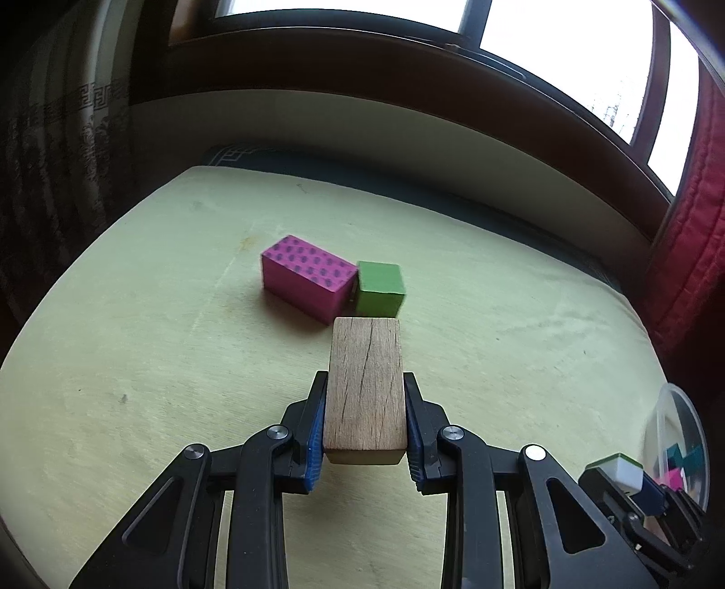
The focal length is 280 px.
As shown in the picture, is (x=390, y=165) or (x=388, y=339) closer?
(x=388, y=339)

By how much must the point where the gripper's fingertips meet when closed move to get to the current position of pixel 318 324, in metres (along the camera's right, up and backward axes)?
(-0.028, 0.023, -0.047)

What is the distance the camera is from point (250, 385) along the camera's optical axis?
138mm

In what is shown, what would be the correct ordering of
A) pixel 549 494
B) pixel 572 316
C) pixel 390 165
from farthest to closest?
pixel 390 165
pixel 572 316
pixel 549 494

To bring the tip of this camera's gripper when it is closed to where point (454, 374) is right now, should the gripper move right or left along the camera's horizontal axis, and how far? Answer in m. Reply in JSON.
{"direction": "right", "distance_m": 0.060}

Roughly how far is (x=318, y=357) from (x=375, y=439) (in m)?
0.083

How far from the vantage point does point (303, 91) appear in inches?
12.40

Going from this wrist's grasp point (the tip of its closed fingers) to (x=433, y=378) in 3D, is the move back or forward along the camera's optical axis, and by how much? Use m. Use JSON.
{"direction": "forward", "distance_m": 0.035}

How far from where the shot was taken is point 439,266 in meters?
0.249

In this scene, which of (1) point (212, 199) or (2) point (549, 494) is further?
(1) point (212, 199)

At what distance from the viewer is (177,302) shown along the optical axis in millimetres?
163

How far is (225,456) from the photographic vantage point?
0.070m

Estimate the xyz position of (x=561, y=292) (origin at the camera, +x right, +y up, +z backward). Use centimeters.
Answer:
(24.1, 1.7, -27.4)

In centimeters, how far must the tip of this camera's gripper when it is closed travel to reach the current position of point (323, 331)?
5.3

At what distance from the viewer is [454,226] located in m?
0.312

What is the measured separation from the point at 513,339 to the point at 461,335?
52mm

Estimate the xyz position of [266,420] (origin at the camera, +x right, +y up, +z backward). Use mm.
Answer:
(-49, -58, -127)

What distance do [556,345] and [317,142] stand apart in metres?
0.413

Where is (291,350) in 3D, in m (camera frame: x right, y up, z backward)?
(-0.042, -0.026, -0.160)

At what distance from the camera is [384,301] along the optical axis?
6.80 inches

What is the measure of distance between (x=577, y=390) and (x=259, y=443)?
241 millimetres

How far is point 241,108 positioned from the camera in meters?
0.331

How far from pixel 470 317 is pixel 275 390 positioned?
0.155 meters

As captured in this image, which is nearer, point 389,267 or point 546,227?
point 389,267

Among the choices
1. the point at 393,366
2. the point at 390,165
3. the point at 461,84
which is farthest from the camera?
the point at 390,165

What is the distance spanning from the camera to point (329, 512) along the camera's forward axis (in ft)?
0.333

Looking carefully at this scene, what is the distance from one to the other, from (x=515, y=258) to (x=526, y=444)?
0.230 m
